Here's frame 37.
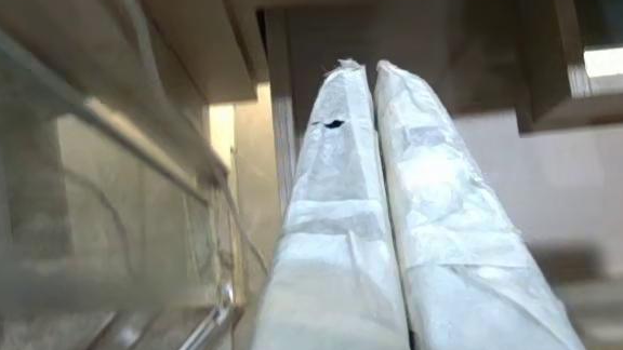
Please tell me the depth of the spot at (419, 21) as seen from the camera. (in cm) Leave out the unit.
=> 64.5
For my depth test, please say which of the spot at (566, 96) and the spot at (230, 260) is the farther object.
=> spot at (230, 260)
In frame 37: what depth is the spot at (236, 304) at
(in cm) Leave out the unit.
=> 74.1
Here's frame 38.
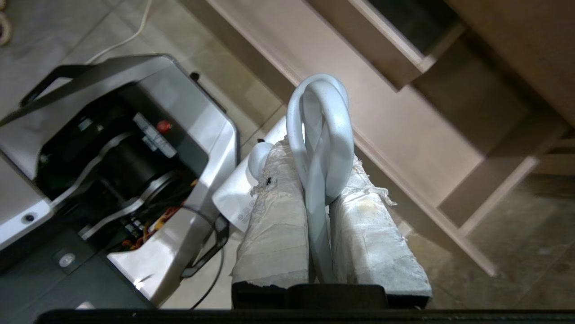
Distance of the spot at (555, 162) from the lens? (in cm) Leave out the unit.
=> 54.4
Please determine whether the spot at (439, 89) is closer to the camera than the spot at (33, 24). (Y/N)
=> Y
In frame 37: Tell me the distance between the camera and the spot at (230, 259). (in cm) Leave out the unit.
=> 74.8
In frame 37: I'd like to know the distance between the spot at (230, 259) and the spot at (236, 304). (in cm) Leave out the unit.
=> 4.6
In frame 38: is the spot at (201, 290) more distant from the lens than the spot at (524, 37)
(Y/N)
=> Y
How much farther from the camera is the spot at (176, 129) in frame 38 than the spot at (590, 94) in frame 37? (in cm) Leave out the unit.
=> 10.1
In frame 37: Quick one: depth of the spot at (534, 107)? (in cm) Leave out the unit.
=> 62.8
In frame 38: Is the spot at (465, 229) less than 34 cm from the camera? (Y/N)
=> N
